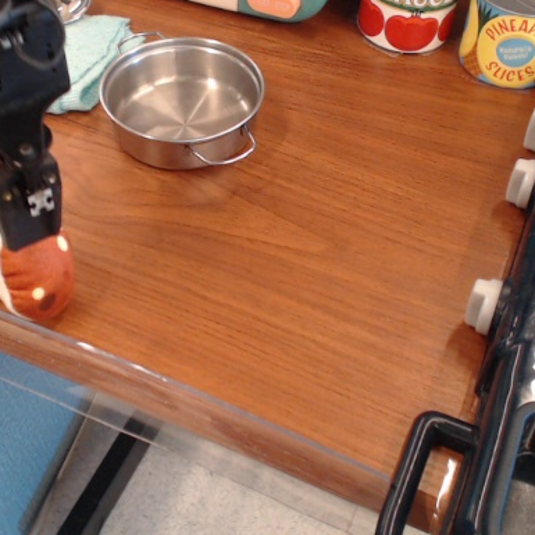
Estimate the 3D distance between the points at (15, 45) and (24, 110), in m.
0.029
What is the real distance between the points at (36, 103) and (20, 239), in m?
0.062
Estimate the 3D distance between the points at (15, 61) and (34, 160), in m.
0.045
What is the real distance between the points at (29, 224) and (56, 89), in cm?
6.3
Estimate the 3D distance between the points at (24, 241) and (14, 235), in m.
0.014
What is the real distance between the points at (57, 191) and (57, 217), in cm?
1.9
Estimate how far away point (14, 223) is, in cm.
36.6
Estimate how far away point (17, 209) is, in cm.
36.1
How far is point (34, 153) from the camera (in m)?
0.338
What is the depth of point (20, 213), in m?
0.375
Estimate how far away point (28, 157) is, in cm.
33.7
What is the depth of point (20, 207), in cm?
36.1
